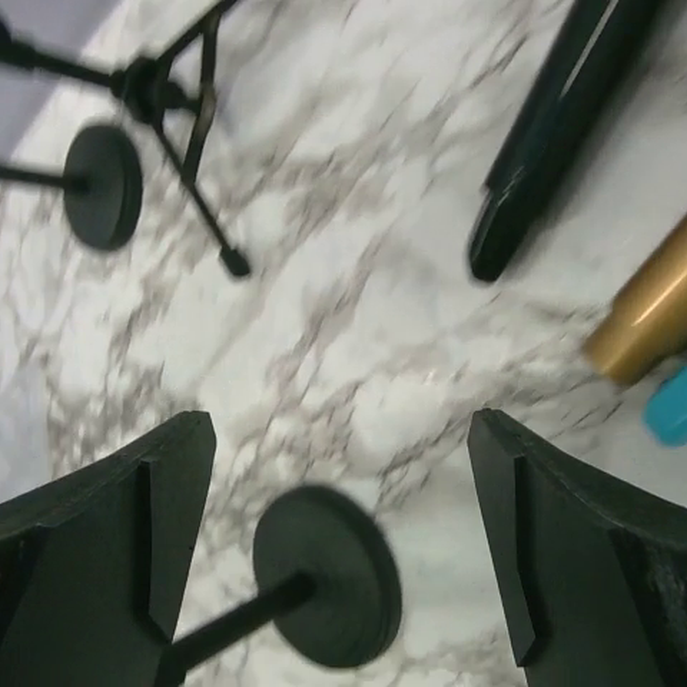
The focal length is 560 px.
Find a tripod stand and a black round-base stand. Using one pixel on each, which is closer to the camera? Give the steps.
Tripod stand: at (142, 85), depth ≈ 31.7 cm
Black round-base stand: at (105, 208), depth ≈ 44.9 cm
Compare the depths: 31.7 < 44.9
Answer: tripod stand
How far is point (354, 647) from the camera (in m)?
0.321
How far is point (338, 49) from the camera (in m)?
0.309
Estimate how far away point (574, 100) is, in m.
0.207
